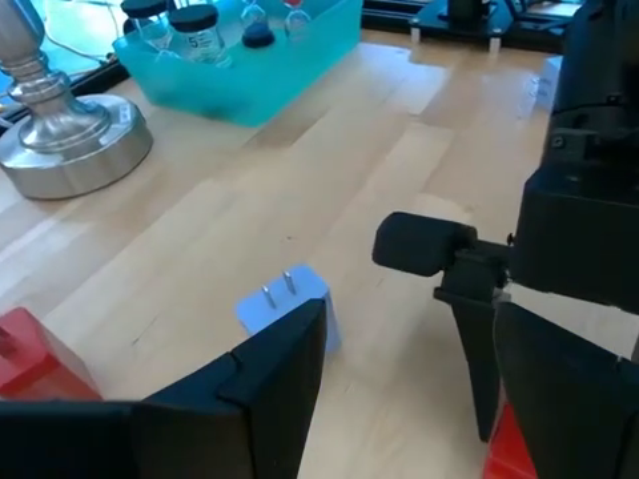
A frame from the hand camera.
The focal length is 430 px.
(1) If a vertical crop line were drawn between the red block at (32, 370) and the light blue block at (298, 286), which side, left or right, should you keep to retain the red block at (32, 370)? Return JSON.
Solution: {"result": "left"}
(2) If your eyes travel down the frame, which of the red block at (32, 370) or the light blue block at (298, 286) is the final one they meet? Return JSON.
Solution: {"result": "the red block"}
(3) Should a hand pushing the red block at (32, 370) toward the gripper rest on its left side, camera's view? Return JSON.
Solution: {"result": "yes"}
